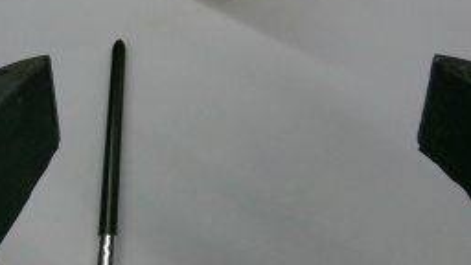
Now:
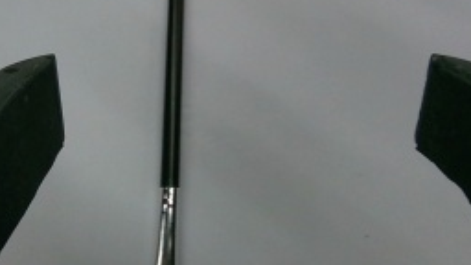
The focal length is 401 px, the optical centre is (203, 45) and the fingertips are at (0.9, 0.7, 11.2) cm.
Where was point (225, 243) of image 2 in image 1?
out of view
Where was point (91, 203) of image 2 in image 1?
[26, 259]
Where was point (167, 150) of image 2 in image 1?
[106, 200]
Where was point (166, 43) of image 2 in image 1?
[107, 110]
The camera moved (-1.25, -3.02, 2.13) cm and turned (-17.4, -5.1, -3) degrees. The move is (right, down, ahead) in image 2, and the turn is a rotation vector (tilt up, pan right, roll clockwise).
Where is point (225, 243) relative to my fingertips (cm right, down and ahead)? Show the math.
Same point in image 1: out of view, so can't triangulate
Depth by eye ≈ 14.6 cm
Right of the camera = (x - centre x) · depth / focal length = (225 - 203) · 14.6 / 401 = 0.8 cm
Down from the camera = (y - centre y) · depth / focal length = (243 - 45) · 14.6 / 401 = 7.2 cm
From the fingertips = (right, down, depth) - fingertips = (0.8, 7.2, 14.6) - (0.9, 0.7, 11.2) = (-0.1, 6.5, 3.4) cm
Between the fingers? no
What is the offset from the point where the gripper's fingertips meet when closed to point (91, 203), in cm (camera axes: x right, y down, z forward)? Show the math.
Same point in image 1: (26, 259)
Lens distortion: small
Corrected for the turn = (26, 259) rotated by (17.4, 5.1, 3) degrees = (76, 109)
Shift in y = 109 - 203 = -94 px
Pixels from centre = 109 - 45 = 64 px
Depth = (focal length · move down - pixels from centre · move ahead) / shift = (401 · (-3.02) - 64 · 2.13) / (-94) = (-1211.02 - 136.32) / (-94) = -1347.34 / (-94) = 14.3 cm
Right of the camera = (x - centre x) · depth / focal length = (91 - 203) · 14.3 / 401 = -4.0 cm
Down from the camera = (y - centre y) · depth / focal length = (203 - 45) · 14.3 / 401 = 5.6 cm
From the fingertips = (right, down, depth) - fingertips = (-4.0, 5.6, 14.3) - (0.9, 0.7, 11.2) = (-4.9, 4.9, 3.1) cm
Between the fingers? no
